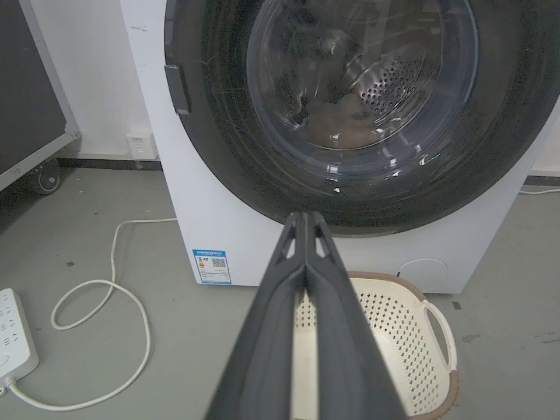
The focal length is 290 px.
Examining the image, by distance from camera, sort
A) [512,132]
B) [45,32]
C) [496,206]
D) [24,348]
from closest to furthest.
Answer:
[512,132], [496,206], [24,348], [45,32]

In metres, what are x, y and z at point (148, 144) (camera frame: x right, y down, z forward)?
(-0.486, -0.244, 1.100)

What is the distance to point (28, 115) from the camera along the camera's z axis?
935 millimetres

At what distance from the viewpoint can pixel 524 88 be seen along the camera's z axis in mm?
312

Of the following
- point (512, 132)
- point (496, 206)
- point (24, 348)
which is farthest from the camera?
point (24, 348)

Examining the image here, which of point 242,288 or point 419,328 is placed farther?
point 242,288

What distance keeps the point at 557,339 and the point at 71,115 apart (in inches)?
63.36

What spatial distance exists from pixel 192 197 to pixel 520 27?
53.3 cm

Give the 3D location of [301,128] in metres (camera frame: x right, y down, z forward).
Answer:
(0.035, -0.134, 0.464)

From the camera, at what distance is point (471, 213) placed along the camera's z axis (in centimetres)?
48.5

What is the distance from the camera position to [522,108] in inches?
12.71

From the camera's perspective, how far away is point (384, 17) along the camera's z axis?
35.4 cm

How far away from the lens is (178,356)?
1.937 ft

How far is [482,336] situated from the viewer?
0.576m

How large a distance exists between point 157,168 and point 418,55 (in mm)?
1066

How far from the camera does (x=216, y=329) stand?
63.1 cm

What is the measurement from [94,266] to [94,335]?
220 mm

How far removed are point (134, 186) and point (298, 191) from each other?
2.854 ft

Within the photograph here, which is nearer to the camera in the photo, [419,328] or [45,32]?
[419,328]

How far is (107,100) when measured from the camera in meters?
1.051

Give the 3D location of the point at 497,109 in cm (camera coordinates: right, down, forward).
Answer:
(28.4, -13.1, 33.7)

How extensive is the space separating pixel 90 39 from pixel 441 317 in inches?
48.43
